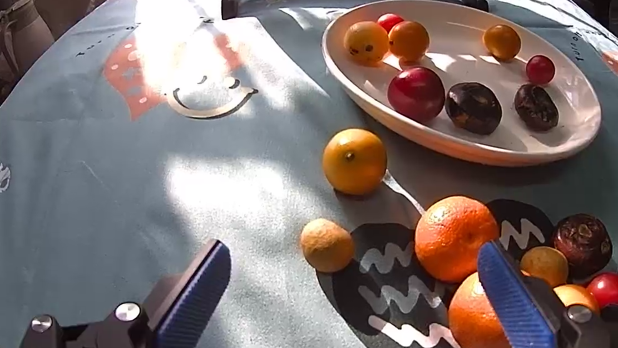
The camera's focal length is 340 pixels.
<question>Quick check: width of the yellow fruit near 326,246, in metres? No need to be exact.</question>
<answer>0.03</answer>
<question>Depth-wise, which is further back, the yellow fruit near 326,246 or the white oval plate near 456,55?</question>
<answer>white oval plate</answer>
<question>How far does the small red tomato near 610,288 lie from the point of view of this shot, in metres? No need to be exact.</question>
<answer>0.14</answer>
